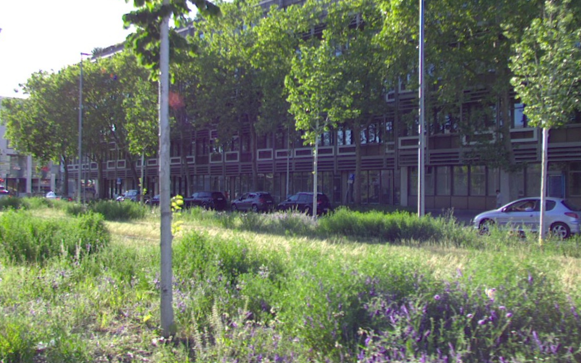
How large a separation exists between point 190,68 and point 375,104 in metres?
22.4

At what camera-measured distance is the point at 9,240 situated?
31.7 ft

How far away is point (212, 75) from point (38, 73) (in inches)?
1534

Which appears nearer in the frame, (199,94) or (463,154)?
(463,154)

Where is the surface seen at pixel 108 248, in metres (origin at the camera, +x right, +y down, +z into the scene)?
(-2.94, 1.05, 8.66)

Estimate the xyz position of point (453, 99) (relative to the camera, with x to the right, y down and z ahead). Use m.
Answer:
(7.43, -3.64, 24.59)

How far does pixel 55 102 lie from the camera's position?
53.7 m

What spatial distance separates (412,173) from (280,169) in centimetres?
1518

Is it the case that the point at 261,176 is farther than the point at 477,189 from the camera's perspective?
Yes

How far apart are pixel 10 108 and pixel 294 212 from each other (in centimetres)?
6430

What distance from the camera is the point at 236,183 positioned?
5769cm

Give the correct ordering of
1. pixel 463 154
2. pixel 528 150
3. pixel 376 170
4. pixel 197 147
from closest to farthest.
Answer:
pixel 463 154
pixel 528 150
pixel 376 170
pixel 197 147

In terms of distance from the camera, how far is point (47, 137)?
31.8 m

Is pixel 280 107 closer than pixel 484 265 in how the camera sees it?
No

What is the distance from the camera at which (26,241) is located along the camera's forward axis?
9.35 meters

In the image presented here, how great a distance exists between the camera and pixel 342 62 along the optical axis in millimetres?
17120

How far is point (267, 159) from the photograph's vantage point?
5360 centimetres

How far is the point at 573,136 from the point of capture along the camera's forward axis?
32.5 metres

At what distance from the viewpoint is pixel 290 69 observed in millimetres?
17826

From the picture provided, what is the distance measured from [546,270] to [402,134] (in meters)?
32.7

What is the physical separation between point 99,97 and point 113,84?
6.28 feet

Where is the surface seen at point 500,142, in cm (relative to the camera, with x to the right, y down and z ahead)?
(1338, -245, 3436)

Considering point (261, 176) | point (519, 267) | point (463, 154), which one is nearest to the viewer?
point (519, 267)
